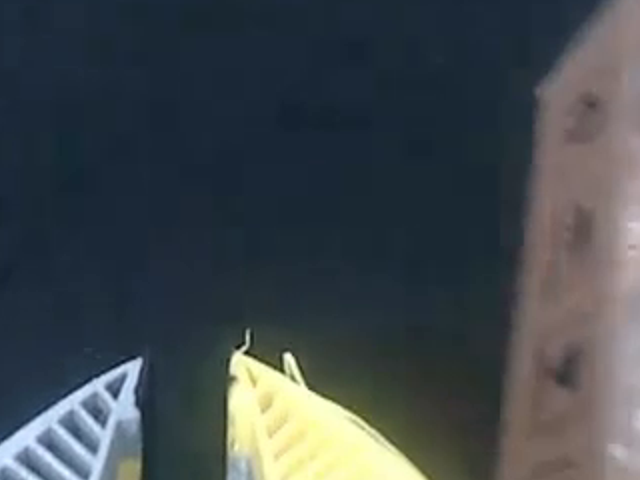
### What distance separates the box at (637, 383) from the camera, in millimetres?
226 mm

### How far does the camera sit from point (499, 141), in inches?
9.7 in

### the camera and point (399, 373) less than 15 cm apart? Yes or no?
no

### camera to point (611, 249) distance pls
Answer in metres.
0.186 m

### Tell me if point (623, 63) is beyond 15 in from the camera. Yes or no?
no

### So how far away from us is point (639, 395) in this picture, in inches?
8.9 in

